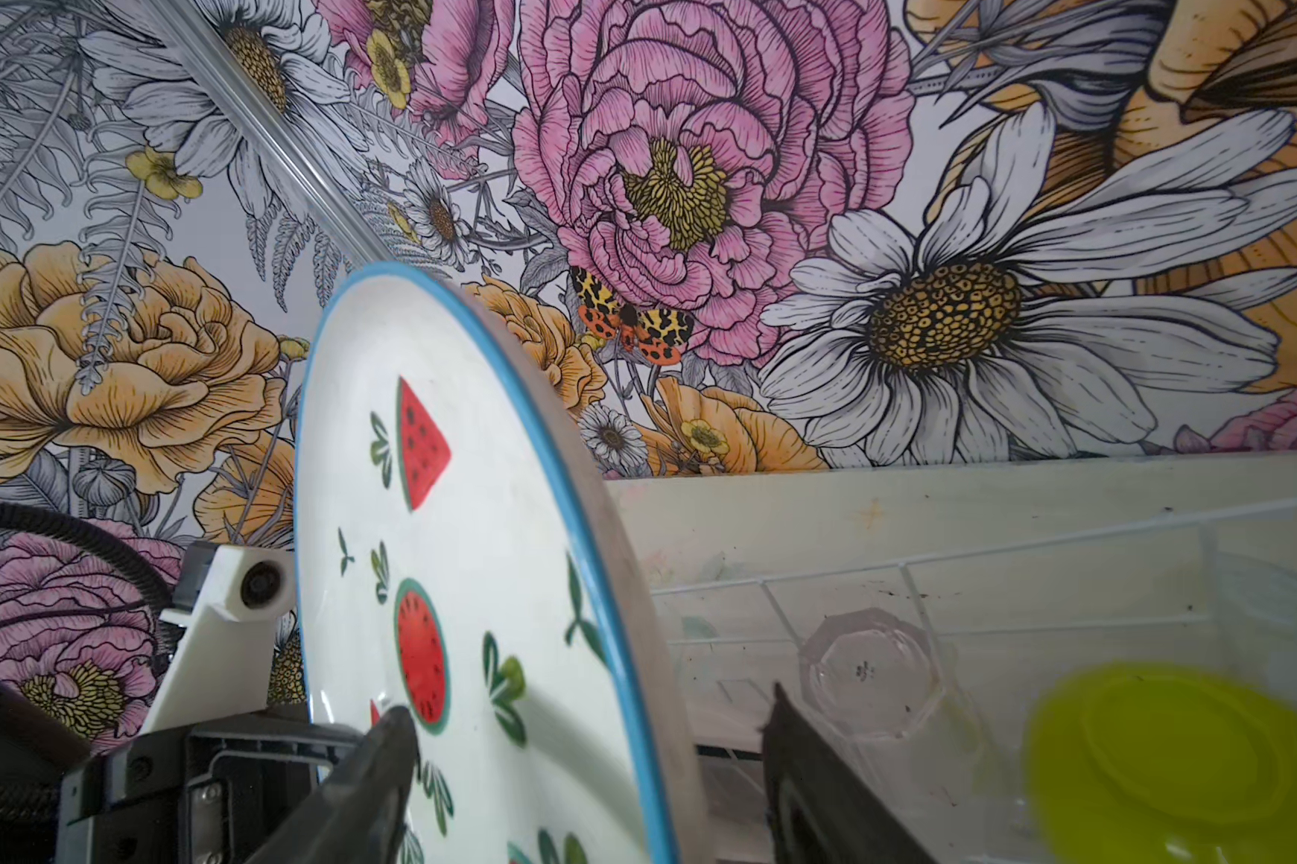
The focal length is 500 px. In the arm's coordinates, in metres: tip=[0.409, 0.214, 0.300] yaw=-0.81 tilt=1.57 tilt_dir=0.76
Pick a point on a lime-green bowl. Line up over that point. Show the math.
Lime-green bowl: at (1163, 753)
Where the gripper would land: (581, 733)
Offset right in the image ≈ 0.126 m
Offset up in the image ≈ 0.058 m (measured in the arm's xy plane; from this camera angle, the point appears below the landing spot)
Image right, in the arm's axes = (cos(yaw), sin(yaw)) = (cos(-0.81), sin(-0.81)) = (0.689, -0.724)
Image up, in the arm's axes = (-sin(yaw), cos(yaw)) = (0.724, 0.689)
Move = offset right * image right + offset up * image up = 0.126 * (0.689, -0.724) + 0.058 * (0.724, 0.689) = (0.129, -0.051) m
Goal = tip + move = (0.409, 0.214) + (0.129, -0.051) = (0.538, 0.163) m
Distance to move = sqrt(0.129^2 + (-0.051)^2) = 0.139 m
Lined up already (within 0.02 m)? 0.139 >= 0.02, so no
